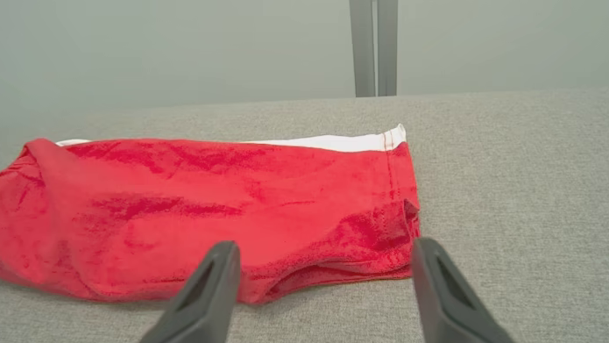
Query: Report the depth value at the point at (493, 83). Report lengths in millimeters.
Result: 756 millimeters
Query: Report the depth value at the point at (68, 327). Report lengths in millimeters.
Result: 247 millimeters
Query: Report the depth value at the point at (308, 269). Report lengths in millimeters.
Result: 239 millimeters
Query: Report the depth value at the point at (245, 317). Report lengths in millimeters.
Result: 235 millimeters
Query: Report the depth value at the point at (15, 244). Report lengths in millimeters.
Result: 267 millimeters
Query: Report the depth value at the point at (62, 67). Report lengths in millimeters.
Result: 874 millimeters
